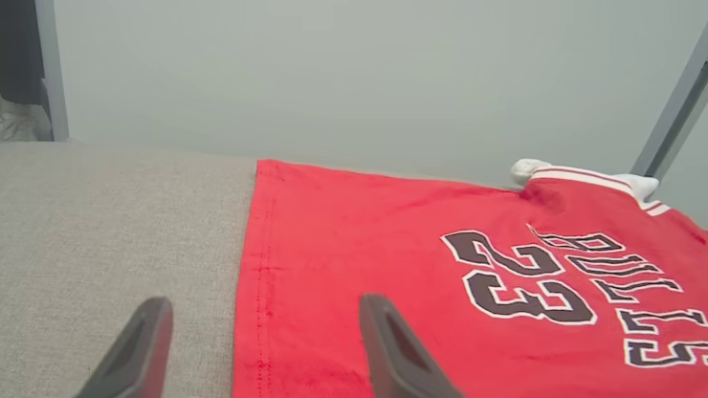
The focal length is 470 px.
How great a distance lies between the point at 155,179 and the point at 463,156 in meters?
0.536

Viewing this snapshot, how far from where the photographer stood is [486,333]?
0.925 feet

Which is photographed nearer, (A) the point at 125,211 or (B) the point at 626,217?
(A) the point at 125,211

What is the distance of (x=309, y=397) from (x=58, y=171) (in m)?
0.318

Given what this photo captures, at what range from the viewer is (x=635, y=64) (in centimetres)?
77.4

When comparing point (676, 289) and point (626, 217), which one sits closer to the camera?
point (676, 289)

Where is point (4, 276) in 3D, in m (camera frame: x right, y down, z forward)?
(-0.208, 0.045, 0.249)

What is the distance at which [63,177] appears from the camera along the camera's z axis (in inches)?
14.78

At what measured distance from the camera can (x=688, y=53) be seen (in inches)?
30.59

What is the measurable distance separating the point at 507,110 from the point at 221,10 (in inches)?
17.62

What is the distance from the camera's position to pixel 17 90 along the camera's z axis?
1.059 metres

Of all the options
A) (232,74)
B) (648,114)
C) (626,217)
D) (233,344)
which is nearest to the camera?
(233,344)

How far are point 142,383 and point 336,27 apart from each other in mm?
663

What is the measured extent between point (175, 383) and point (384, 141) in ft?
1.987

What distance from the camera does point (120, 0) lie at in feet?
2.006

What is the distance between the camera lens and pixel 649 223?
43.5cm

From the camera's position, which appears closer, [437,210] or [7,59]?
[437,210]

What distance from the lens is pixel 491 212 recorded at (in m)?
0.419

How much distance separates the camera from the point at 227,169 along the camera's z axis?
44.2 centimetres

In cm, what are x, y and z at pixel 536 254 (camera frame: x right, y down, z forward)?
(13.1, 4.2, 37.1)

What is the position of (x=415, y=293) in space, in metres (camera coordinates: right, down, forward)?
(0.038, 0.060, 0.304)

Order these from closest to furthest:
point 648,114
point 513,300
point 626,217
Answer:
point 513,300 < point 626,217 < point 648,114

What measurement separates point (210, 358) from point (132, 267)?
9.0cm
